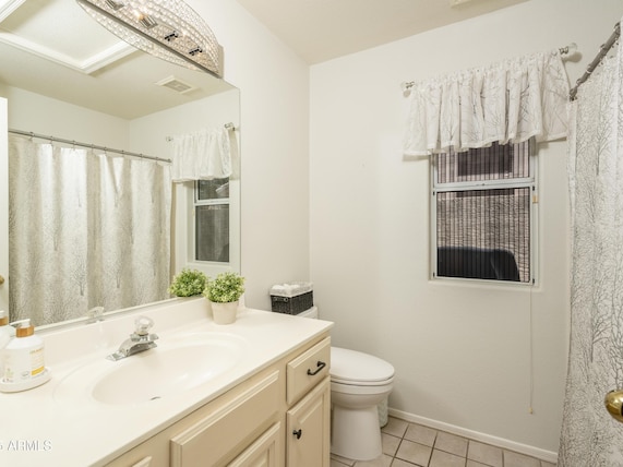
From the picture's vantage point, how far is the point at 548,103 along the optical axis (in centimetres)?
150

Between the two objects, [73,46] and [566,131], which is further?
[566,131]

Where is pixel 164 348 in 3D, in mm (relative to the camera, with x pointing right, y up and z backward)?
(-513, -402, -1075)

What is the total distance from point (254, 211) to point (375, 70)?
1243mm

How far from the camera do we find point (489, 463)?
1559 millimetres

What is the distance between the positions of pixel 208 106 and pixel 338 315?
1.54m

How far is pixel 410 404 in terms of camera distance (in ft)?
6.27

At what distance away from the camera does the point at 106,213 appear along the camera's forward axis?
1.09m

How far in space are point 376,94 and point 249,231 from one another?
1.24 meters

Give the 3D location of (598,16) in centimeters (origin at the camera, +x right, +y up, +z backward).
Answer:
(140, 105, -142)

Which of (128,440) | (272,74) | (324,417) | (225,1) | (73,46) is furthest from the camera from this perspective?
(272,74)

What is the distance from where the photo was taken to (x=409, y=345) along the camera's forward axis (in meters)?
1.91

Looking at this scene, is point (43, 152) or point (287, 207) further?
point (287, 207)

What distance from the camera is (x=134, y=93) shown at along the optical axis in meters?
1.19

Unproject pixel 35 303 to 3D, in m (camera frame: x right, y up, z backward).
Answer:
(-0.83, -0.21, -0.94)

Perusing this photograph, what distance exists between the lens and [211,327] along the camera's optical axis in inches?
50.8

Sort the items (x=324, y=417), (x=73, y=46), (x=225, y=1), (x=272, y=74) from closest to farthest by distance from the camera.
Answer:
(x=73, y=46) < (x=324, y=417) < (x=225, y=1) < (x=272, y=74)

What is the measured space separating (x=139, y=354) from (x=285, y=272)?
1.06 metres

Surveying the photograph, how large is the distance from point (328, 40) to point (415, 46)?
54cm

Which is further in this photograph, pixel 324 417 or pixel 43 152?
pixel 324 417

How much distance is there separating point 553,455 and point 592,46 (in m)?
2.10

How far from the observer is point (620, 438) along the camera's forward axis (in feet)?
2.56

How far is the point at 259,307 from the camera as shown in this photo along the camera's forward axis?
178 centimetres
